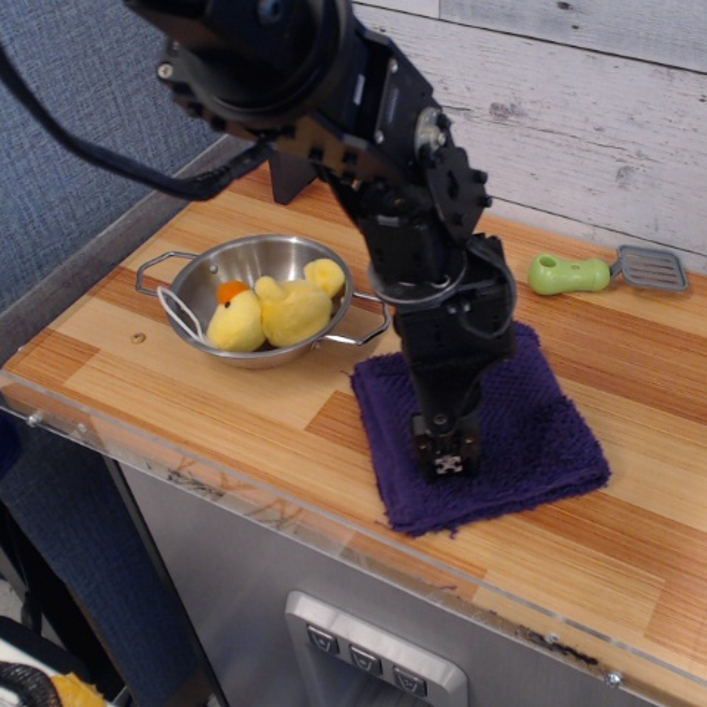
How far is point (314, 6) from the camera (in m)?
0.225
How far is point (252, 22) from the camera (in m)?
0.210
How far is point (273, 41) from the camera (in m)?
0.219
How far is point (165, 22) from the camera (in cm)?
21.4
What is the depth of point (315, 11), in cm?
22.5
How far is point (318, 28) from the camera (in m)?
0.224
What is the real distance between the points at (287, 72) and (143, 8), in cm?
3.6
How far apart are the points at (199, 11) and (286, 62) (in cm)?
3.0
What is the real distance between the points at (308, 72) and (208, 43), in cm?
2.5
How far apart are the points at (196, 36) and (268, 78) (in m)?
0.020
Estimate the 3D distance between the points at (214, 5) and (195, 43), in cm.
2.7
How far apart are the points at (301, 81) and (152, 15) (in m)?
0.038
